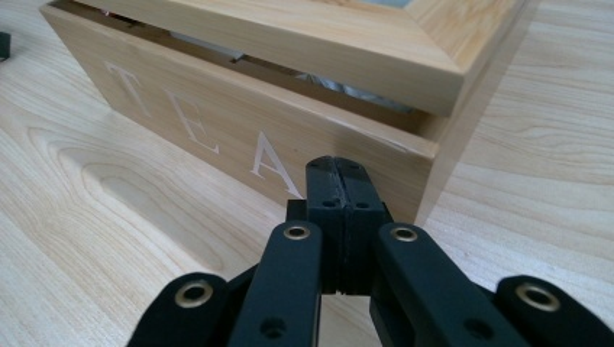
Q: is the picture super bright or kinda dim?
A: a bit dim, with soft light
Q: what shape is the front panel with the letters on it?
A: it's a long rectangle.
Q: For this image, determine the depth of the tea box @ <239, 123>. Measure in centimeters.
A: 12.9 centimeters.
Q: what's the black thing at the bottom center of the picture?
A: it's a gripper with its two fingers closed together.
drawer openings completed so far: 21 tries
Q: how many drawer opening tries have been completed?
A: 21 tries
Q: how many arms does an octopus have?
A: an octopus has eight arms.
